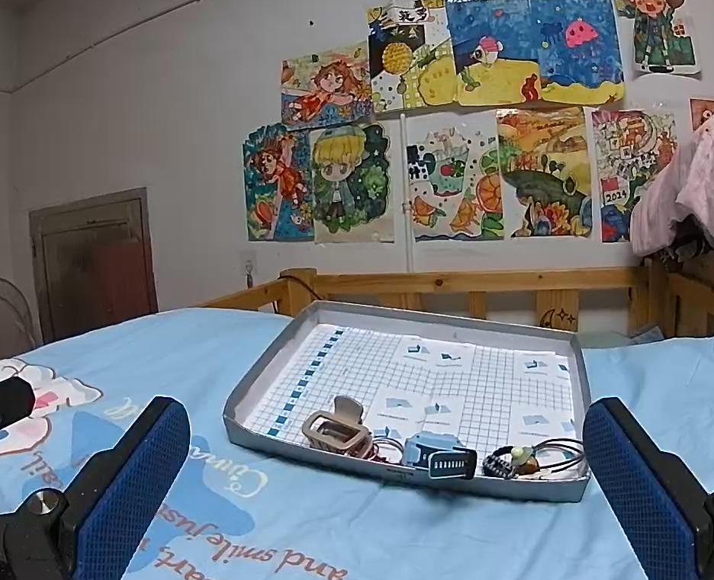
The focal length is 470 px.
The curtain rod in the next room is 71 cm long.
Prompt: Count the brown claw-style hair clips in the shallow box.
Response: One hair clip

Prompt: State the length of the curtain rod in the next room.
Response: 71 cm

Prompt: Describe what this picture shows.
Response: A shallow grey box holding hair clips and hair ties sits on a blue bed sheet between two gripper fingers, with colourful drawings on the wall behind.

Prompt: From the camera's point of view, which is nearer: the grey shallow tray at [257, 387] or the light-blue clip at [436, 456]?
Response: the light-blue clip

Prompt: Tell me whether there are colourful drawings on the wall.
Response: Yes, there are colourful drawings on the wall.

Prompt: Which is closer: the wooden bed rail at [455, 288], the spot at [517, 451]?
Response: the spot at [517, 451]

